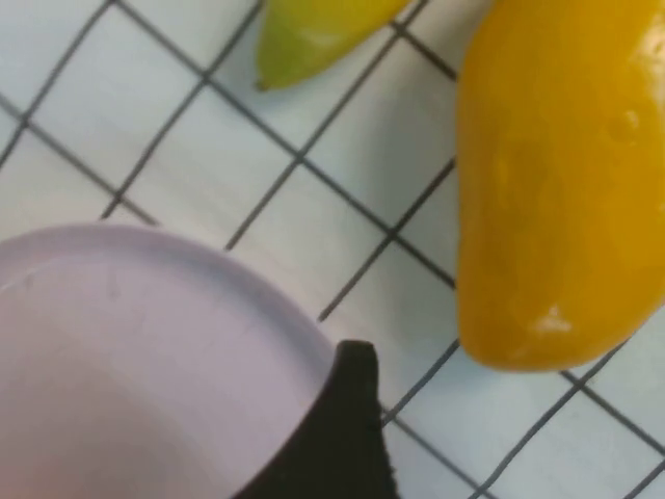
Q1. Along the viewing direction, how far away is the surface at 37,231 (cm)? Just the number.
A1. 23

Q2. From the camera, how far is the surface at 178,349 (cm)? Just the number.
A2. 23

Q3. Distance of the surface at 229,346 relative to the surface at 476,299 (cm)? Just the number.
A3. 10

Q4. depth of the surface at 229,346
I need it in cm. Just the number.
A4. 23

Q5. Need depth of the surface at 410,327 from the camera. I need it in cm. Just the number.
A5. 22

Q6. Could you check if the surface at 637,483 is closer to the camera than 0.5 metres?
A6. Yep

